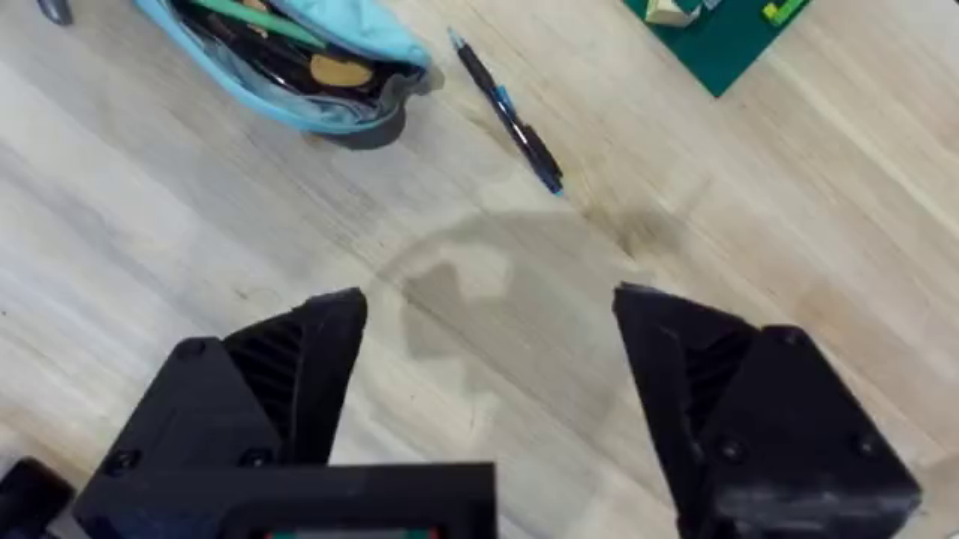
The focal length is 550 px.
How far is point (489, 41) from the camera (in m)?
0.41
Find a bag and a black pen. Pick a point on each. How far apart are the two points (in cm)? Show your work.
Bag: pixel (354, 24), depth ≈ 32.9 cm
Black pen: pixel (541, 159), depth ≈ 40.9 cm
Gap across the image ≈ 13.7 cm
Depth gap = 40.9 − 32.9 = 8.0 cm
Distance = √(gap across the image² + depth gap²) = √(13.7² + 8.0²) = 15.9 cm
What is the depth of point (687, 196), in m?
0.43
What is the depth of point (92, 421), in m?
0.42
